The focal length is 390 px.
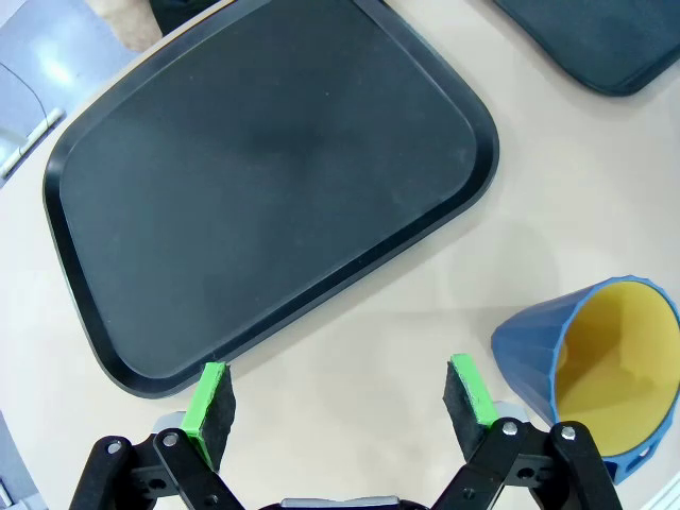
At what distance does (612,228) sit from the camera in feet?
0.78

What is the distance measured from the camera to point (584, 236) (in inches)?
9.45

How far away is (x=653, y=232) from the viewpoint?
233 mm

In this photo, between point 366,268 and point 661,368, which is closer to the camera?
point 661,368

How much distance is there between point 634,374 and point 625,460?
53 millimetres

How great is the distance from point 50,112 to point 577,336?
204.3 cm

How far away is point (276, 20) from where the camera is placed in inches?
11.12

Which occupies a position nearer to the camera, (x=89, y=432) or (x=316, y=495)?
(x=316, y=495)

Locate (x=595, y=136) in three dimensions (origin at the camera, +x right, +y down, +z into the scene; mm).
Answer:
(204, -100, 247)

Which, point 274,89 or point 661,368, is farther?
point 274,89

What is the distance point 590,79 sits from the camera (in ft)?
0.81

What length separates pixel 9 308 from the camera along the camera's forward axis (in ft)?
0.94

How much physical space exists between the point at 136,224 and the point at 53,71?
1945 mm

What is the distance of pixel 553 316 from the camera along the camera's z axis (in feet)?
0.51

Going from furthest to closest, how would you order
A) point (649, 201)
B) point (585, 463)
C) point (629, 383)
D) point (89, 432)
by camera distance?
point (89, 432) → point (649, 201) → point (629, 383) → point (585, 463)

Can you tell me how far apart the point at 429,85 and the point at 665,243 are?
23.2 cm

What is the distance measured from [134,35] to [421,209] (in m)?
0.45

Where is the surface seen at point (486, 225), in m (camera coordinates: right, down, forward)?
(0.100, -0.025, 0.249)

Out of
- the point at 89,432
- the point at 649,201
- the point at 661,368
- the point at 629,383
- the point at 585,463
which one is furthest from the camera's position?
the point at 89,432

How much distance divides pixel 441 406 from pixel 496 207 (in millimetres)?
141

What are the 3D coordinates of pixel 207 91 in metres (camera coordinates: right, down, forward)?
(-0.107, -0.139, 0.280)

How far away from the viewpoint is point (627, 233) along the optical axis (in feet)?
0.77

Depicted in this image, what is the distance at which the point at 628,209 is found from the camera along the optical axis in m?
0.24
